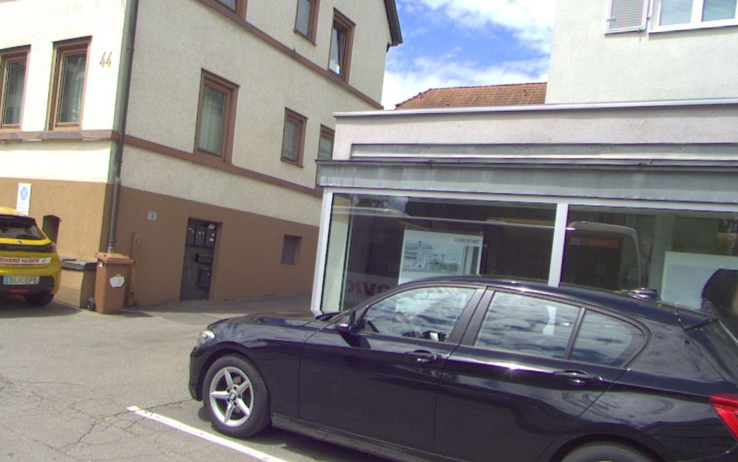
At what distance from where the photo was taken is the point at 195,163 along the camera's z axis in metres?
11.5

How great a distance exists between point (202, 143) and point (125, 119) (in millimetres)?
2381

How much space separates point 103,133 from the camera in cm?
988

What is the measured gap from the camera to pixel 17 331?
7410 millimetres

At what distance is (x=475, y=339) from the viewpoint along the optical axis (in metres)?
3.85

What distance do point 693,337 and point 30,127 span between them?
11308 millimetres

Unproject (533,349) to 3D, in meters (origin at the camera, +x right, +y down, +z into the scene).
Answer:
(1.22, 0.86, 4.59)

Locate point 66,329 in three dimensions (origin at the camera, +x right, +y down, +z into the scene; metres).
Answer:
(-4.12, 1.28, 7.91)

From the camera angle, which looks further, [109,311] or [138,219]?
[138,219]

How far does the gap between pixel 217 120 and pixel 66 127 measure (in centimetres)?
300

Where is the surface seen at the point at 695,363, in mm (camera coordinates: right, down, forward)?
(1746, 691, 3381)

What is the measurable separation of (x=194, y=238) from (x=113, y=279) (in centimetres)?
251

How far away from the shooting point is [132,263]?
374 inches

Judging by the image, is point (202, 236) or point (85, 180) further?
point (202, 236)

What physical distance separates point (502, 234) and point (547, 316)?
7908 mm

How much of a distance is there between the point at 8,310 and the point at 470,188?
22.5 feet

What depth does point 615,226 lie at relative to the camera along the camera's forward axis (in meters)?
11.5

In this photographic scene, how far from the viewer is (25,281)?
27.4 feet

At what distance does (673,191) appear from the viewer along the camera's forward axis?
531 centimetres

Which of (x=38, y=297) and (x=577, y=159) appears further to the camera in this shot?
(x=38, y=297)

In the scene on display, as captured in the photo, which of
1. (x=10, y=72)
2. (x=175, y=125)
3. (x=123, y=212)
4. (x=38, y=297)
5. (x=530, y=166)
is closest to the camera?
(x=530, y=166)

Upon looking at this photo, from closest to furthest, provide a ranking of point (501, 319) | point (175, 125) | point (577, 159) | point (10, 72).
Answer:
1. point (501, 319)
2. point (577, 159)
3. point (175, 125)
4. point (10, 72)

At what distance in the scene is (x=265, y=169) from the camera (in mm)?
13439
